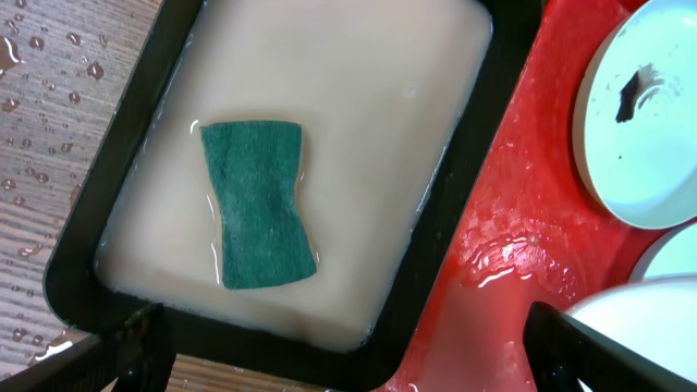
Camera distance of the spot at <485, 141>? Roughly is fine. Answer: 22 centimetres
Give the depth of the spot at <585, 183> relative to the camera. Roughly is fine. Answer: 28 centimetres
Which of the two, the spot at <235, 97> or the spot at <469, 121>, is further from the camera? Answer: The spot at <469, 121>
